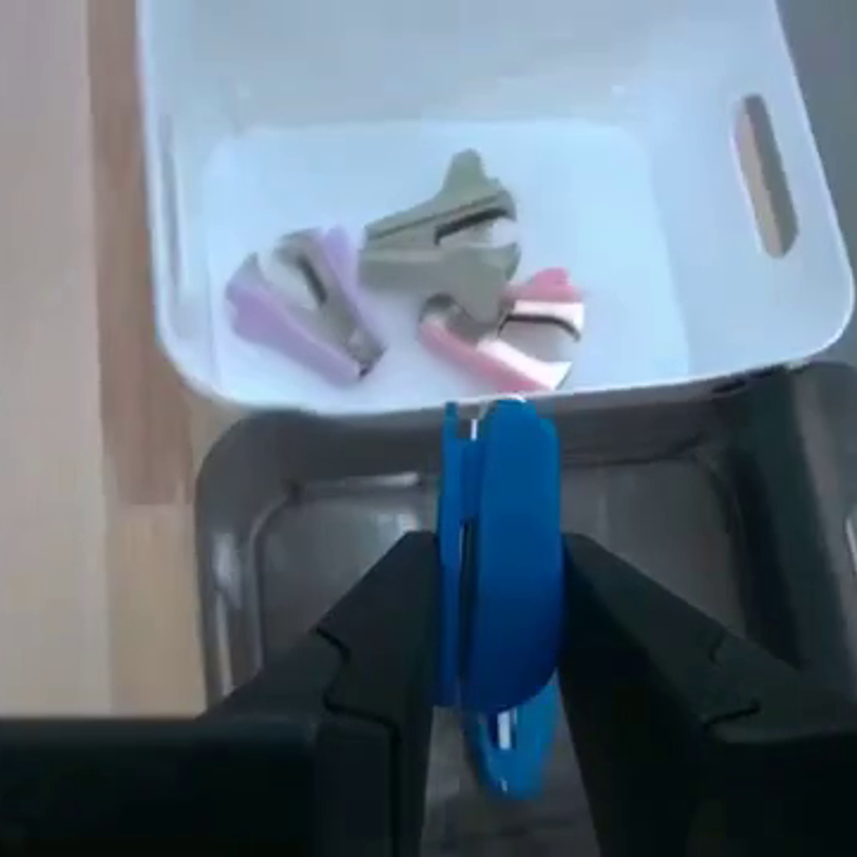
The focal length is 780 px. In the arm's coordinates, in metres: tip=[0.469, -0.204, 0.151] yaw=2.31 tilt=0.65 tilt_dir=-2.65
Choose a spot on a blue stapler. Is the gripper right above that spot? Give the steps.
Blue stapler: at (498, 572)
Spot straight below the gripper: (499, 563)
Gap right in the picture ≈ -0.004 m
Gap up in the picture ≈ -0.003 m
Picture right, in the arm's axes = (cos(yaw), sin(yaw)) = (cos(2.31), sin(2.31)) = (-0.674, 0.739)
Picture up, in the arm's axes = (-sin(yaw), cos(yaw)) = (-0.739, -0.674)
Move = gap right · picture right + gap up · picture up = -0.004 · (-0.674, 0.739) + (-0.003) · (-0.739, -0.674) = (0.005, -0.001) m
Target = tip + move = (0.469, -0.204) + (0.005, -0.001) = (0.474, -0.205) m
Length of the move = √(0.005² + (-0.001)²) = 0.005 m
Lined up (within 0.02 m)? 0.005 < 0.02, so yes
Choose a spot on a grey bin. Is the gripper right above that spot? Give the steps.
Grey bin: at (803, 515)
Spot straight below the gripper: (499, 563)
Gap right in the picture ≈ 0.146 m
Gap up in the picture ≈ 0.033 m
Picture right, in the arm's axes = (cos(yaw), sin(yaw)) = (cos(2.31), sin(2.31)) = (-0.674, 0.739)
Picture up, in the arm's axes = (-sin(yaw), cos(yaw)) = (-0.739, -0.674)
Move = gap right · picture right + gap up · picture up = 0.146 · (-0.674, 0.739) + 0.033 · (-0.739, -0.674) = (-0.123, 0.086) m
Target = tip + move = (0.469, -0.204) + (-0.123, 0.086) = (0.346, -0.118) m
Length of the move = √((-0.123)² + 0.086²) = 0.150 m
Lined up (within 0.02 m)? 0.150 ≥ 0.02, so no
